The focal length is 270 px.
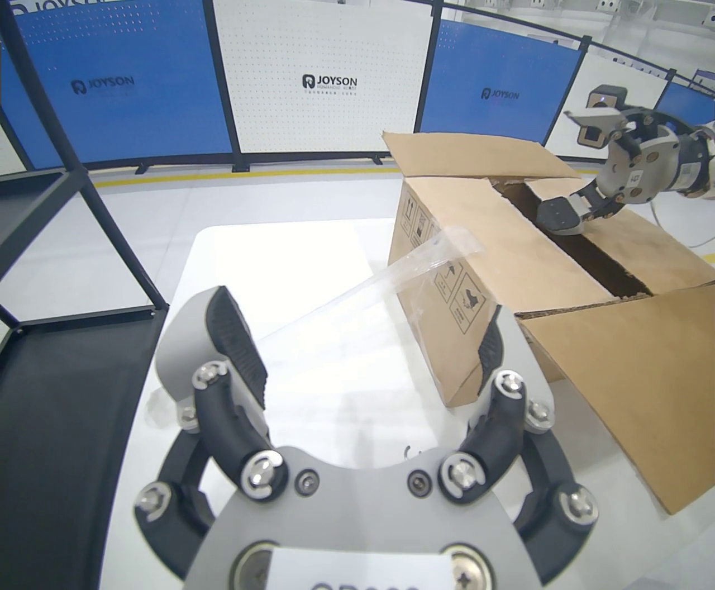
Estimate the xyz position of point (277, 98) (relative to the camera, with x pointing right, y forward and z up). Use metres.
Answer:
(-0.639, 1.910, 1.457)

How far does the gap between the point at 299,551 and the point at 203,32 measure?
8.122 feet

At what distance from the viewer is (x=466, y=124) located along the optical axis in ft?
7.920

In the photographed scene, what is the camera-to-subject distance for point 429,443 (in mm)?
275

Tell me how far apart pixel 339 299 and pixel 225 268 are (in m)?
0.268

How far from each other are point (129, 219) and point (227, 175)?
2.556ft

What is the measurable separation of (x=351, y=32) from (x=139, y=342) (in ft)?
7.506

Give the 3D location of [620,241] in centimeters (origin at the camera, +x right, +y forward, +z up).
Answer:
(29.8, 29.2, 6.3)

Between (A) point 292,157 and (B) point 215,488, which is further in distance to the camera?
(A) point 292,157

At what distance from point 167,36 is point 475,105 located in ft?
7.758

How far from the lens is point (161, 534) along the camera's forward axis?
54mm

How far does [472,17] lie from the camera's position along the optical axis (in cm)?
183.8

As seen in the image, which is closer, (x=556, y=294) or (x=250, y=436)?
(x=250, y=436)

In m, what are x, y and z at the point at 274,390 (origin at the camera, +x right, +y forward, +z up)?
(-0.102, 0.301, -0.109)

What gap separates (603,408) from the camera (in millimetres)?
131

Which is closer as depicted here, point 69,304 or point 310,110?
point 69,304

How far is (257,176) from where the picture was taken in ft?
6.912

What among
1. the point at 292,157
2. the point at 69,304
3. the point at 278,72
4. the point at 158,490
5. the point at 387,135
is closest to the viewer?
the point at 158,490

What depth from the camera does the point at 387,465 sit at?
25.9cm

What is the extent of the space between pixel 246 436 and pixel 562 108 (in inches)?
145.81

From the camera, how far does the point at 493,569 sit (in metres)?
0.047

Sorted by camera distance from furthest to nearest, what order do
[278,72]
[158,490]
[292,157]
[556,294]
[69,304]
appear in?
[292,157]
[278,72]
[69,304]
[556,294]
[158,490]

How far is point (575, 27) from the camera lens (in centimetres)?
211.5
